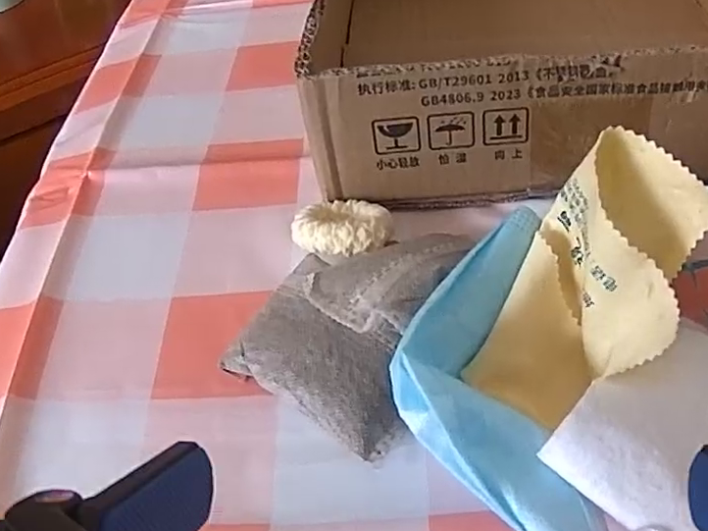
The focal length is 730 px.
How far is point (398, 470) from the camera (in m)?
0.26
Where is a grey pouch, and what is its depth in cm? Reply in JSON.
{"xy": [321, 342], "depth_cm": 27.6}
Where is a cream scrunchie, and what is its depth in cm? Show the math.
Location: (331, 231)
Edges: (291, 235), (391, 226)
Span in the image = √((391 - 291)² + (235 - 226)²) = 100 px
Actual span ≈ 4.4 cm
Distance = focal length × actual span / span in the image = 730 × 4.4 / 100 = 32.1 cm
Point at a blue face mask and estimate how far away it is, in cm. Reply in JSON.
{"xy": [473, 434], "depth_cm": 22.1}
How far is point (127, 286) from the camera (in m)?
0.32
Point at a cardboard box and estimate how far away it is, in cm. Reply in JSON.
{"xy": [473, 40], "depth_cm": 43.3}
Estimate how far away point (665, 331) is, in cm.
23.1
